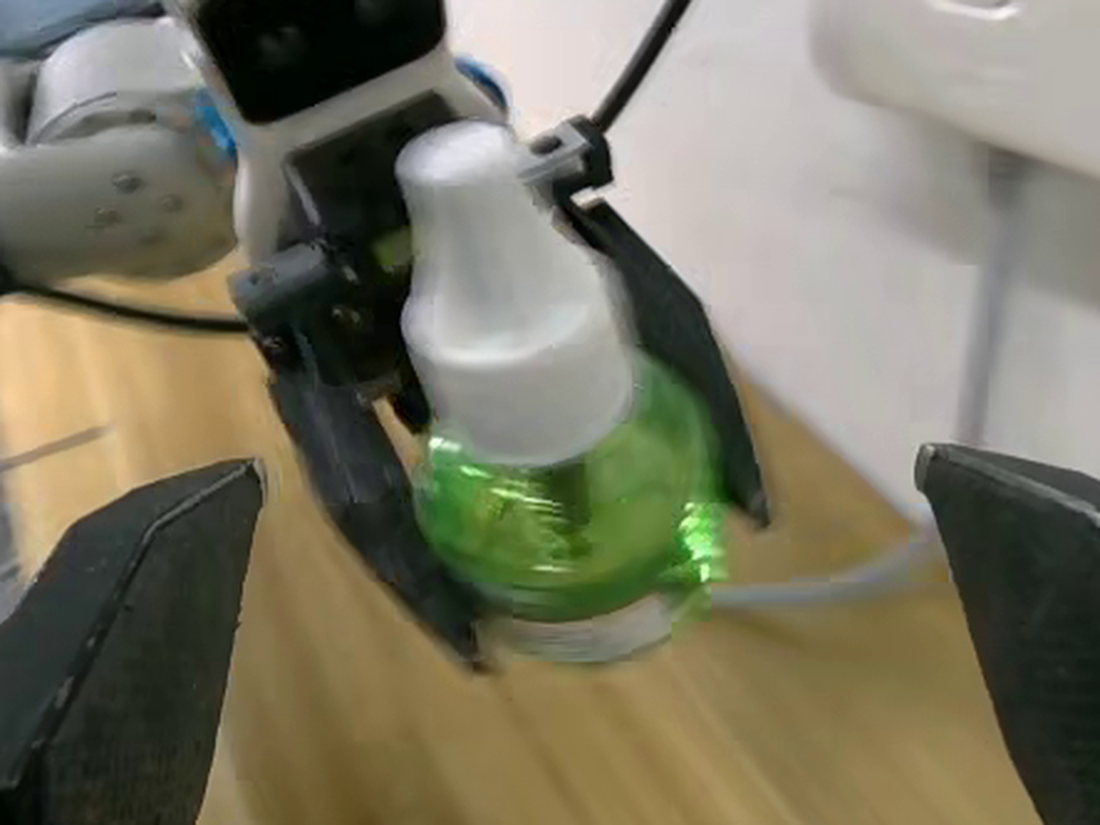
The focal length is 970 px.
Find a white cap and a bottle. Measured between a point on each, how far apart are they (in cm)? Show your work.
White cap: at (516, 323), depth ~ 12.7 cm
Bottle: at (566, 489), depth ~ 13.9 cm
Difference across the image ~ 2.4 cm
Depth difference = 13.9 - 12.7 = 1.2 cm
Straight-line distance = sqrt(difference across the image**2 + depth difference**2) = sqrt(2.4**2 + 1.2**2) = 2.7 cm
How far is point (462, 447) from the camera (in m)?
0.14
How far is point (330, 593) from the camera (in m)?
0.38
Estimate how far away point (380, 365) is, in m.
0.19
